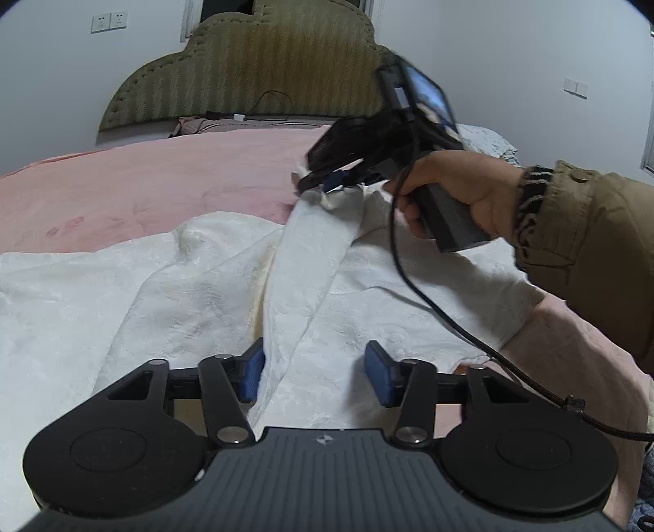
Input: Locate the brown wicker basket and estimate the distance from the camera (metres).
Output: no brown wicker basket visible
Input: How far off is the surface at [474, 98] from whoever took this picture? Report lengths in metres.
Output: 1.647 m
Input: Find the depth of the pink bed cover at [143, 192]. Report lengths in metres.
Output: 0.296 m
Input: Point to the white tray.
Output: not in this picture
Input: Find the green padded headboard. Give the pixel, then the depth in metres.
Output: [262, 70], 1.237 m
